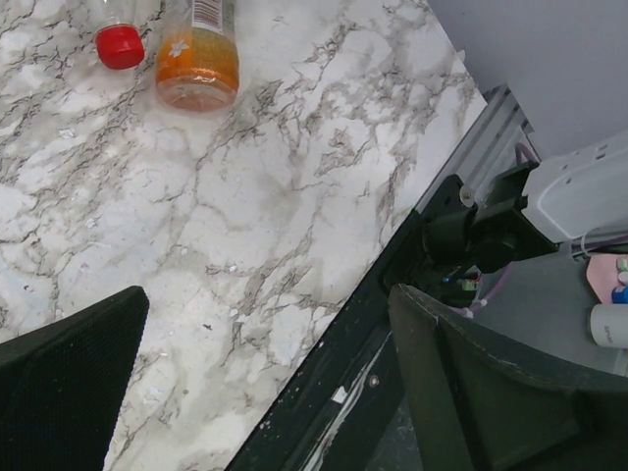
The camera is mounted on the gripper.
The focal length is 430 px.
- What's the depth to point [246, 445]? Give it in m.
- approximately 0.354 meters
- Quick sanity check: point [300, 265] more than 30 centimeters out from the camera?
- yes
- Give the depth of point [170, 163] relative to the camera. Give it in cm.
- approximately 34.6 centimeters
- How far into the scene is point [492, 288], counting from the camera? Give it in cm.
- approximately 58.0 centimeters
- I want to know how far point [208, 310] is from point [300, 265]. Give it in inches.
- approximately 4.0 inches
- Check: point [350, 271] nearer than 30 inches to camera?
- yes
